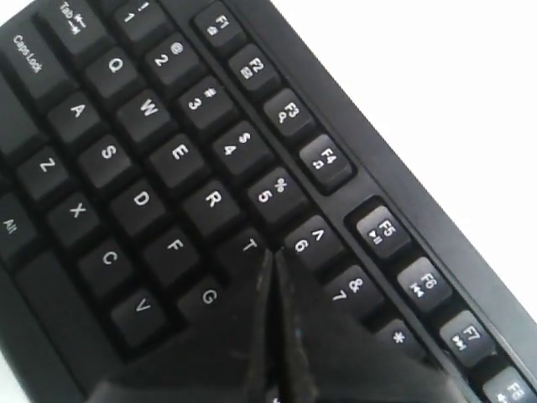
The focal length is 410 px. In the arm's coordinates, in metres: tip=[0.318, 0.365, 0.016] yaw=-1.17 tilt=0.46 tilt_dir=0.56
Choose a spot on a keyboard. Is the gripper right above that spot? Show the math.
Keyboard: pixel (179, 140)
Where the gripper would land: (274, 297)
Error right in the image ≈ -0.032 m
Error up in the image ≈ 0.048 m
Image right, in the arm's axes = (cos(yaw), sin(yaw)) = (cos(-1.17), sin(-1.17)) = (0.390, -0.921)
Image up, in the arm's axes = (-sin(yaw), cos(yaw)) = (0.921, 0.390)
Move = error right × image right + error up × image up = -0.032 × (0.390, -0.921) + 0.048 × (0.921, 0.390) = (0.032, 0.048) m
New position = tip + move = (0.318, 0.365) + (0.032, 0.048) = (0.350, 0.413) m
Length of the move = √(0.032² + 0.048²) = 0.058 m
Lined up (within 0.02 m)? 0.058 ≥ 0.02, so no
